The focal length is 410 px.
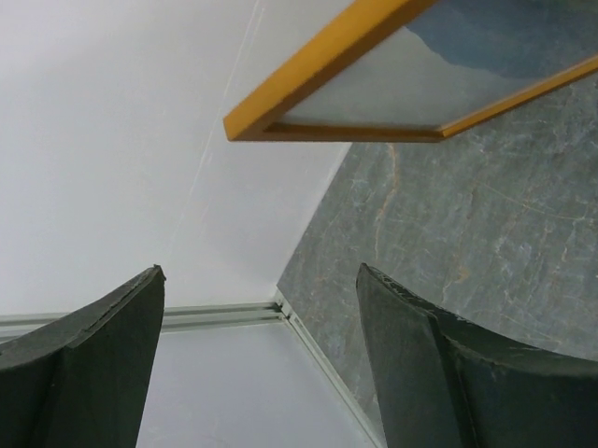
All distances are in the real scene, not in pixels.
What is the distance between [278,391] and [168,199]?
36.1cm

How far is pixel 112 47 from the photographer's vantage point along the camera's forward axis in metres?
0.420

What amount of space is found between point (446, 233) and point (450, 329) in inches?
18.30

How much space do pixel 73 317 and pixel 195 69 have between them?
0.443 metres

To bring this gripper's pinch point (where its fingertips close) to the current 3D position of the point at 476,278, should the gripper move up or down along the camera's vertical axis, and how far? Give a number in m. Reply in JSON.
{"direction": "down", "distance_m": 0.046}

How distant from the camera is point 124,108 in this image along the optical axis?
460mm

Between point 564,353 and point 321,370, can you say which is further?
point 321,370

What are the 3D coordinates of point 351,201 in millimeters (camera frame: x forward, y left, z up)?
(652, -81, 36)

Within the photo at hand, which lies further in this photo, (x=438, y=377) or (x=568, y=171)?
(x=568, y=171)

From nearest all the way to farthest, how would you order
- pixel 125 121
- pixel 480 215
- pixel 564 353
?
pixel 564 353, pixel 125 121, pixel 480 215

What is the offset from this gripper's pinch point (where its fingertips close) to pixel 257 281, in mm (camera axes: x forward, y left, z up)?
(609, 66, -89)

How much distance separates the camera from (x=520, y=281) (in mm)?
460

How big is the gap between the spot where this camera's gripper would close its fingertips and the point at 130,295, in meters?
0.052

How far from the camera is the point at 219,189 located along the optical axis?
0.594 m

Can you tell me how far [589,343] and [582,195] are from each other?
0.476ft

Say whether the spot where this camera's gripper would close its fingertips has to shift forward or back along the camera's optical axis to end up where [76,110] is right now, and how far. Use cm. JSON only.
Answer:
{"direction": "forward", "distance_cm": 28.7}

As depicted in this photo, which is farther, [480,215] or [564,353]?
[480,215]

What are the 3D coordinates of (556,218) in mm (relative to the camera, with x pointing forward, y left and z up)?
(439, -265, 5)

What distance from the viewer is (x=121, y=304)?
101 millimetres

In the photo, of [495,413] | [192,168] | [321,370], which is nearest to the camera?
[495,413]

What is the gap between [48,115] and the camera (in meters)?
0.424

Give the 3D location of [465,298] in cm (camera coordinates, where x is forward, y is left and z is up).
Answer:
(50.4, -20.0, -9.0)

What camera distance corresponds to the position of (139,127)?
0.480 metres

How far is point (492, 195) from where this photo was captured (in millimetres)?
489

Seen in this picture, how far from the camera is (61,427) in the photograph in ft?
0.229

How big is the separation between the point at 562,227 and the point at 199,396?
507 millimetres

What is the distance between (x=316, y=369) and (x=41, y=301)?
18.23 inches
